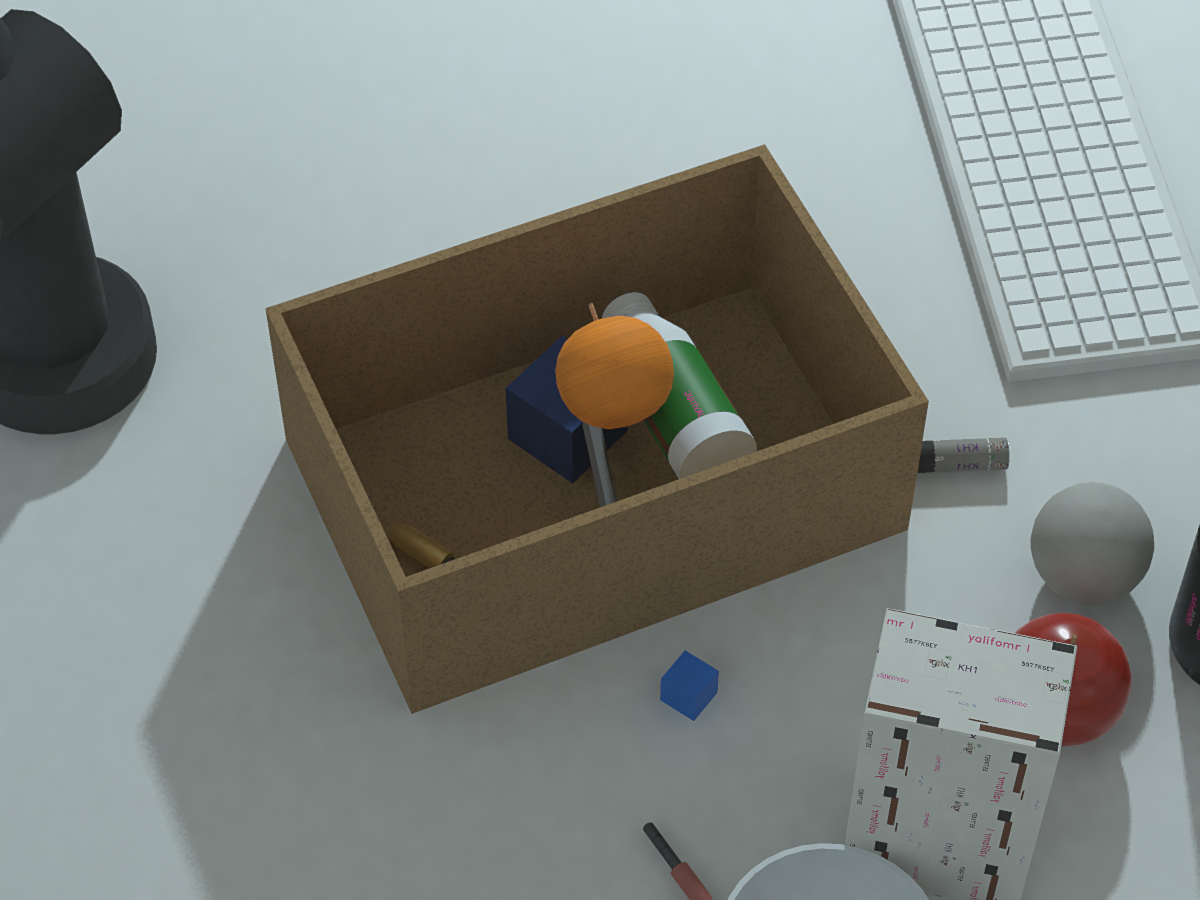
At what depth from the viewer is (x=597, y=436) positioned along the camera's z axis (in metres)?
1.513

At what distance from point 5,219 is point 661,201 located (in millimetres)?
365

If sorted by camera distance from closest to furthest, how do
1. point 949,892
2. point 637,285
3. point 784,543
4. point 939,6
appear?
1. point 949,892
2. point 784,543
3. point 637,285
4. point 939,6

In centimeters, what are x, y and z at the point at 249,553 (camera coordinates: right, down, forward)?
(-19.6, 5.8, 153.1)

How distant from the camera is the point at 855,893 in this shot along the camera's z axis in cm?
138.9

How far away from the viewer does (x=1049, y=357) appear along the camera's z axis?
159.5 cm

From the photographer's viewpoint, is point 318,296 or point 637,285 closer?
point 318,296

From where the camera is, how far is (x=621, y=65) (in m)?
1.754

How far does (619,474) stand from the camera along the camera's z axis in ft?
5.115

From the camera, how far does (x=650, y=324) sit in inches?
59.62

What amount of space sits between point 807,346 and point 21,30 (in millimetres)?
475

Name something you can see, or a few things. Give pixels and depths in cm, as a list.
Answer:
- box (959, 753): 128.8 cm
- plug (677, 866): 140.4 cm

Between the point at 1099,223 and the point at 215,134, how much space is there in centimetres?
55.1

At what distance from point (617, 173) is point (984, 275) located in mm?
238

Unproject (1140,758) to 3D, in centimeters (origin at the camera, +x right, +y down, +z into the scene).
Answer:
(28.7, 16.4, 145.3)

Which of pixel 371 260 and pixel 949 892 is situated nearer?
pixel 949 892

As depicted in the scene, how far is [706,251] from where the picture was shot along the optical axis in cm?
159.5

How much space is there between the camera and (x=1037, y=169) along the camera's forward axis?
1678 millimetres
